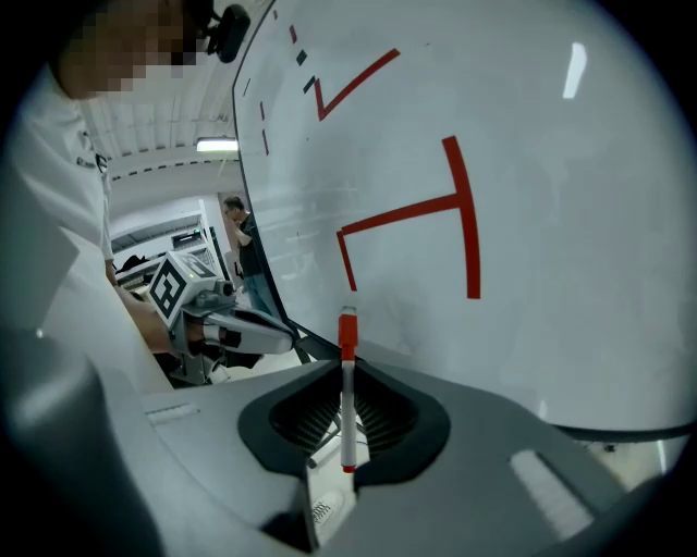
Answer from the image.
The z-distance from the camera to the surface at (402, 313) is 175 mm.
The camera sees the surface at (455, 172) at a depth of 93 mm.
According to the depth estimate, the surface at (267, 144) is 254 mm from the camera.
